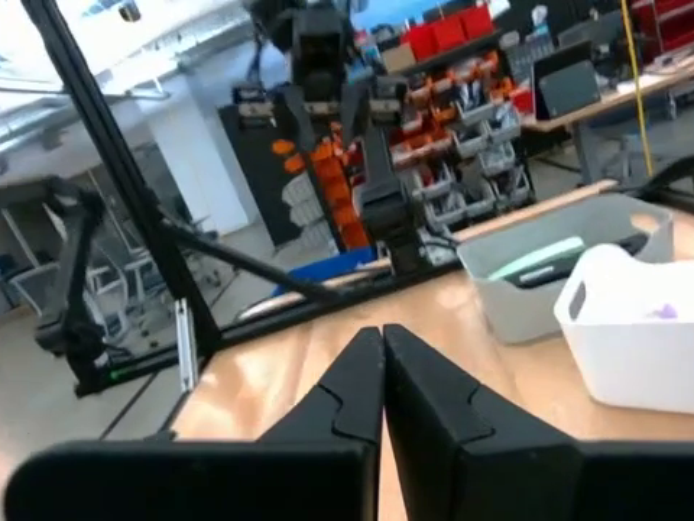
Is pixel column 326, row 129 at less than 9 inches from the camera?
No
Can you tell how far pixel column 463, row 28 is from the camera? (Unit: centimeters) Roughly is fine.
230 centimeters
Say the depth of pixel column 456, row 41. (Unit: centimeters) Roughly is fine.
231 centimeters
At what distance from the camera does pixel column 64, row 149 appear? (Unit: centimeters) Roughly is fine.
442 centimeters
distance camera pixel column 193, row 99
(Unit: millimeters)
4704 millimeters
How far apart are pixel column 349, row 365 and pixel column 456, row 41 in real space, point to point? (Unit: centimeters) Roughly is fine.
254 centimeters
